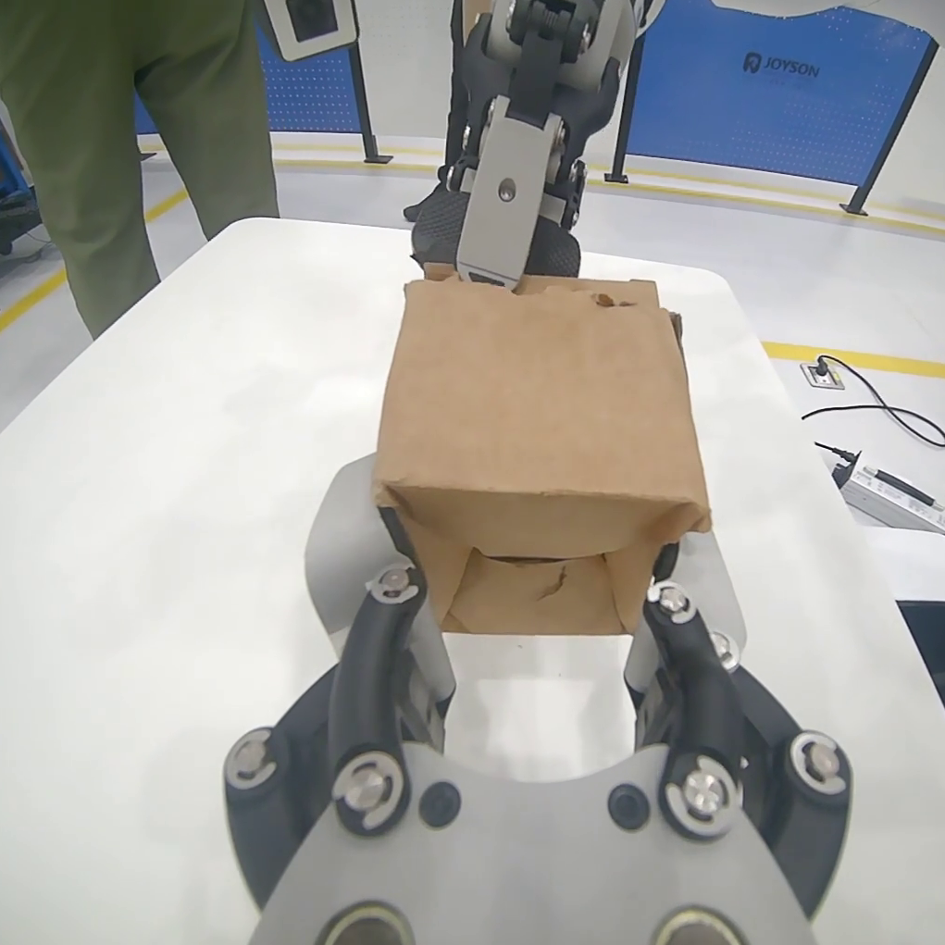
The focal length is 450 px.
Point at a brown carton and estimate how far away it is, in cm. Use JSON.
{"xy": [538, 460], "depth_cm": 10.1}
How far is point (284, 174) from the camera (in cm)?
236.8
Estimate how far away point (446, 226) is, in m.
0.15
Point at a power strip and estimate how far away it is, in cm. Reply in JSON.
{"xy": [879, 494], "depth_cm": 104.7}
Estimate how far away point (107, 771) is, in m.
0.17
